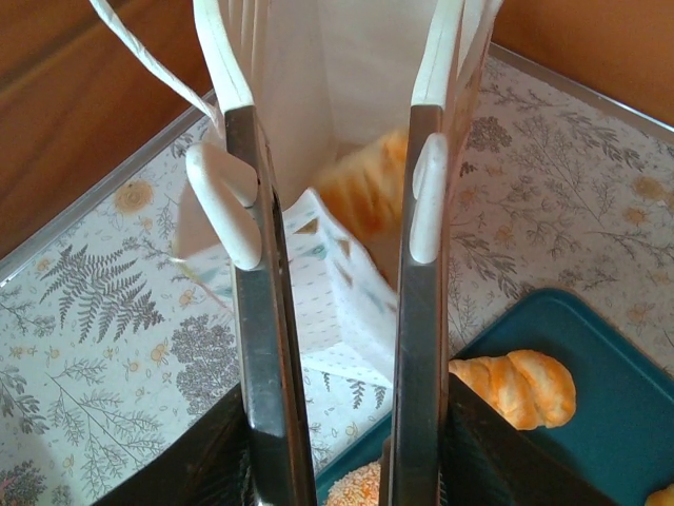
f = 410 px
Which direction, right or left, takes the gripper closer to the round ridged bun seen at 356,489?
right

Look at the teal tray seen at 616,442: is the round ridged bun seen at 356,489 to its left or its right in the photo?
left

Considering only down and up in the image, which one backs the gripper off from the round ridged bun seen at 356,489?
up

